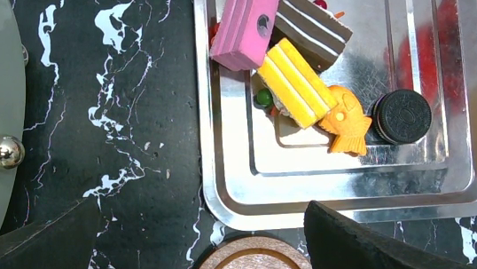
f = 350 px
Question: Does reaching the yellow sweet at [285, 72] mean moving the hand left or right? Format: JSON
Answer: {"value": "right"}

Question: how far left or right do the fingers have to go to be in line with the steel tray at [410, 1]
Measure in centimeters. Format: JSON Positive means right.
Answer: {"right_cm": 18.4}

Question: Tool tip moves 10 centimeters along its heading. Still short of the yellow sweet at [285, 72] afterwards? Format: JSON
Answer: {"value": true}

